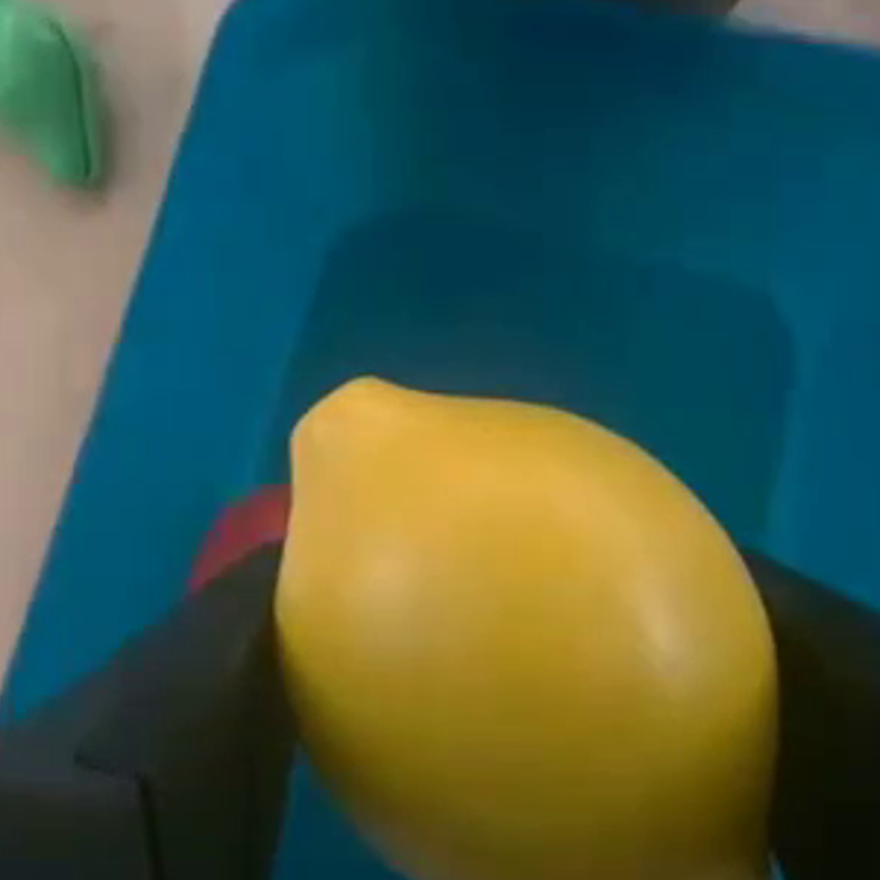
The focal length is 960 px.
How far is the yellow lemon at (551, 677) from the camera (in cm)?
8.3
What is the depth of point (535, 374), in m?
0.212
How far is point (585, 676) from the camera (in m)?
0.077
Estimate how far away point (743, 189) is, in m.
0.191
